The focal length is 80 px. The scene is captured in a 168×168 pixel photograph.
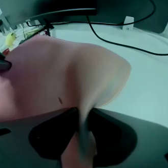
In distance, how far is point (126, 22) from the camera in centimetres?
21.7

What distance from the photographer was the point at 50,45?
20.2 cm

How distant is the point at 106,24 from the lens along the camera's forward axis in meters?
0.268

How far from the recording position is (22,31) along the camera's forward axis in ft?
1.345

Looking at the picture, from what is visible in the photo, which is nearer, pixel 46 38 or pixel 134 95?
pixel 134 95

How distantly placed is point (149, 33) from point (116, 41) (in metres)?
0.163

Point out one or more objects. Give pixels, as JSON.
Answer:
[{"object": "black cable", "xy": [138, 48]}]

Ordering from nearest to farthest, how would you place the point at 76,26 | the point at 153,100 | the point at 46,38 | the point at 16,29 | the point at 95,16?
1. the point at 153,100
2. the point at 46,38
3. the point at 95,16
4. the point at 76,26
5. the point at 16,29

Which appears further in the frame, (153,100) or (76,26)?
(76,26)

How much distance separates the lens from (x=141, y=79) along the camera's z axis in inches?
6.41

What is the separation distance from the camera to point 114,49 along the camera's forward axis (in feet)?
0.694

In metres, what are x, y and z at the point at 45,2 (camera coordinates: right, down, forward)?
(-0.114, -0.232, 0.137)

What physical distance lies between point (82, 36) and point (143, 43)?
22.5cm

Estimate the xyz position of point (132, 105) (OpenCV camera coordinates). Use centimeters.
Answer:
(10.0, 4.8, 14.8)

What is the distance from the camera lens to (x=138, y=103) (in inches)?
5.75

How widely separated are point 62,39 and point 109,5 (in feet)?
0.759

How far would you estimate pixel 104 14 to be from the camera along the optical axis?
227 mm

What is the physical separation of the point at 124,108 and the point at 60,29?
42.1 centimetres
